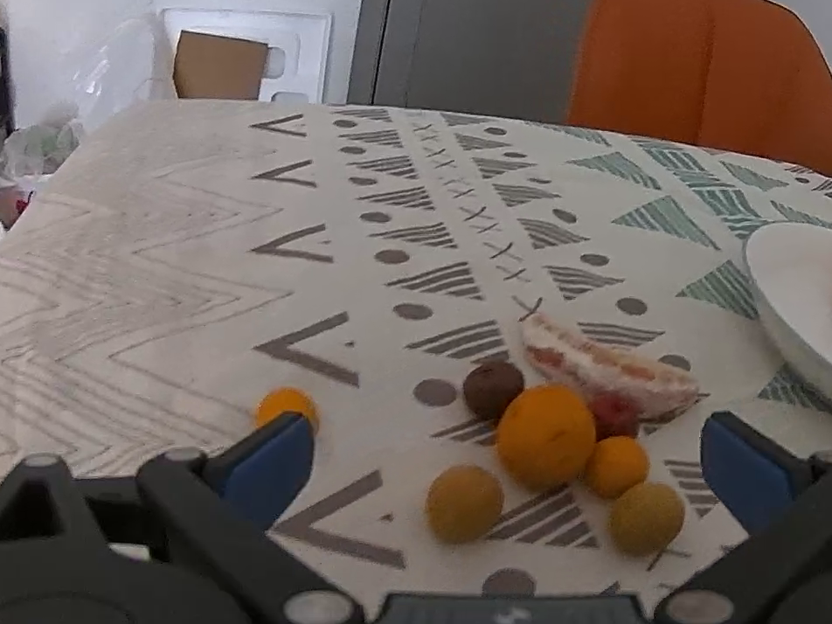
From this vantage point, how far off is the small yellow-orange fruit located at 616,465 (cm)?
Answer: 23.1 centimetres
how wide is the yellow fruit located at 466,496, more than 5 centimetres? (Y/N)
Answer: N
Which object lies further away from the lens, the white plate or the yellow fruit located at 466,496?
Answer: The white plate
